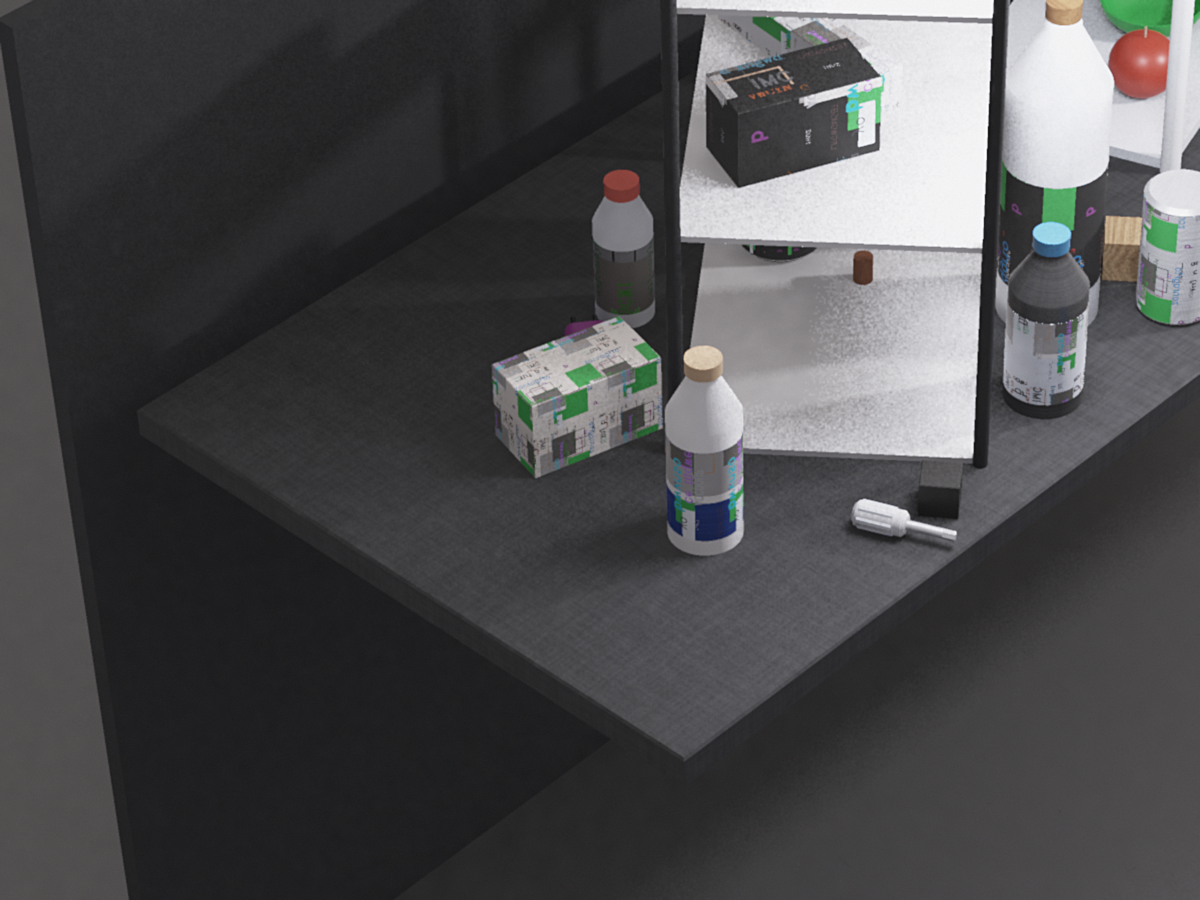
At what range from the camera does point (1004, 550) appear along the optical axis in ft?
14.419

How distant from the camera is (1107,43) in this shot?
359.3cm

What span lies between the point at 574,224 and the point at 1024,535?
116.7 centimetres

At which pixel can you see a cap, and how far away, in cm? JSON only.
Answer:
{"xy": [863, 267], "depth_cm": 330.6}

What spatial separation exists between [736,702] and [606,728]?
4.01 inches

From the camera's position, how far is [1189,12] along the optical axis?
10.936 ft

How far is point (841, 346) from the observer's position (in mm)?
3252

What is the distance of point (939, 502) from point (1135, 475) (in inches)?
57.64

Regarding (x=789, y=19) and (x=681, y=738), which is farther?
(x=789, y=19)

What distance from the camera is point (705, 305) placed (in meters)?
3.302

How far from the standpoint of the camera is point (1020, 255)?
3223 mm

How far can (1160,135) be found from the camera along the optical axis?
3.474m

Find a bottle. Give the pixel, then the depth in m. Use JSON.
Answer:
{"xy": [1046, 328], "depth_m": 3.118}

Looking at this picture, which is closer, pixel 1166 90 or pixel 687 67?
pixel 1166 90

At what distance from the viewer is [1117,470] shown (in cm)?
450.1

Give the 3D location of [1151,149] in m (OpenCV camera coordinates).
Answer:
(0.499, -0.272, 3.457)

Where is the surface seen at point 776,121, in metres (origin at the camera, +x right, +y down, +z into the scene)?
(0.140, -0.261, 3.042)

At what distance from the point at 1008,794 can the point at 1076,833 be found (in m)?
0.090

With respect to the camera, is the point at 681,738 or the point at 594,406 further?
the point at 594,406
